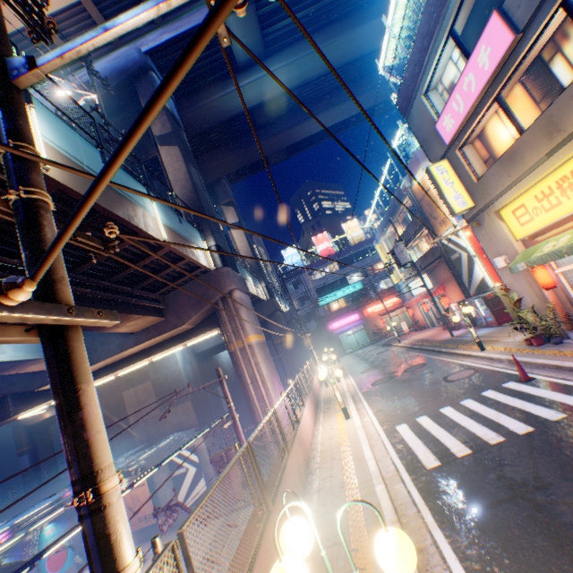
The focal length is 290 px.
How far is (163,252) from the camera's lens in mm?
12250

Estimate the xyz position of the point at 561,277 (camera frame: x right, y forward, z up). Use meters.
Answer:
(9.70, 10.09, 0.30)

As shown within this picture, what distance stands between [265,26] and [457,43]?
17646 mm

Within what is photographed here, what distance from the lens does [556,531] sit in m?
3.97

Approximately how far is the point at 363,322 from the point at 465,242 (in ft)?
93.5

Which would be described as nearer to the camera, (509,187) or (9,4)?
(9,4)

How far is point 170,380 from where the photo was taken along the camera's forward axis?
25953mm

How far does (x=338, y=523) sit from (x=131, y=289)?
13758 mm

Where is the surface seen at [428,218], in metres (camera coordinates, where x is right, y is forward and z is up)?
(10.61, 21.42, 5.12)

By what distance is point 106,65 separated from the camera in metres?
19.9

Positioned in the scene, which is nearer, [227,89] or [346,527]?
[346,527]

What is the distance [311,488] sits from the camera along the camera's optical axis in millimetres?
7477

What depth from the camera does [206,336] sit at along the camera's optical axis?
17875mm

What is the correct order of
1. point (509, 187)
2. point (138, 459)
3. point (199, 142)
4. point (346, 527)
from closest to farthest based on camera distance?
point (346, 527), point (509, 187), point (138, 459), point (199, 142)

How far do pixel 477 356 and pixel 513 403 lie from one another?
239 inches

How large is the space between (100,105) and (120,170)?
199 inches

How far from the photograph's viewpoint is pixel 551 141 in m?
8.04

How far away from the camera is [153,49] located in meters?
19.7

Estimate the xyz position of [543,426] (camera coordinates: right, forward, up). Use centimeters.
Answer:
(573, 639, -313)

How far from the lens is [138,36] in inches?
696

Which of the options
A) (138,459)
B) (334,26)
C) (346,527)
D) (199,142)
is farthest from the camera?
(199,142)

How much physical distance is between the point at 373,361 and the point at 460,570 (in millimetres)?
22997

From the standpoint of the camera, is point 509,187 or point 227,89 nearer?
point 509,187
